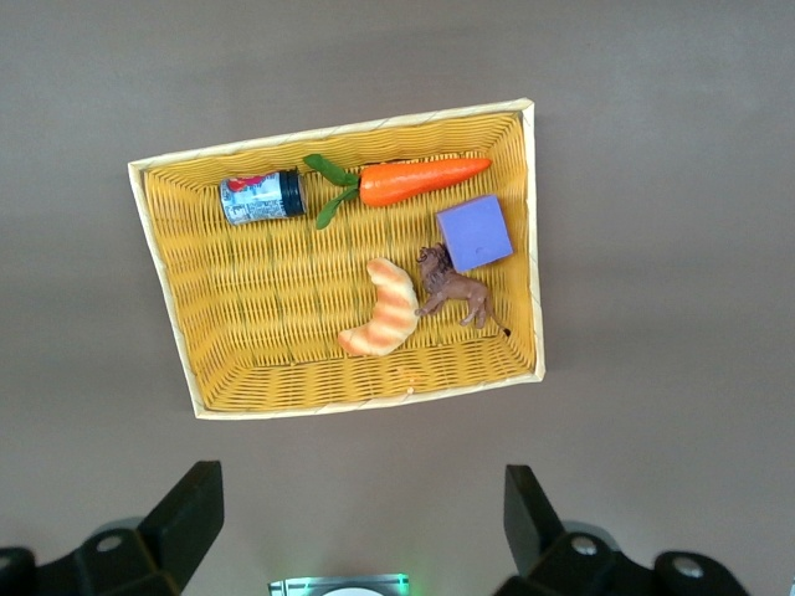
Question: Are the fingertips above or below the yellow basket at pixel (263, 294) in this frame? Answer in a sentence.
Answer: The fingertips appear below the yellow basket at pixel (263, 294) in the frame.

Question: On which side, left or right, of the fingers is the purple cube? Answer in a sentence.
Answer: Compared with the jaws, the purple cube is off to the right.

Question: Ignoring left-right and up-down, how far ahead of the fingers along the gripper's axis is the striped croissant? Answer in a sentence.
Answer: The remaining forward travel before the fingers are even with the striped croissant is 0.364 meters.

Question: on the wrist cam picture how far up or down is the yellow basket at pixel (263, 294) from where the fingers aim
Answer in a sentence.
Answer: The up/down offset of the yellow basket from the tool axis, in the tool frame, is 0.021 meters up.

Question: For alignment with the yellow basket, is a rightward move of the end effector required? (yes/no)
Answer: No.

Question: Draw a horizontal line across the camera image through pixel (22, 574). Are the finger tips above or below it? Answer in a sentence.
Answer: In the camera image, the finger tips are above pixel (22, 574).

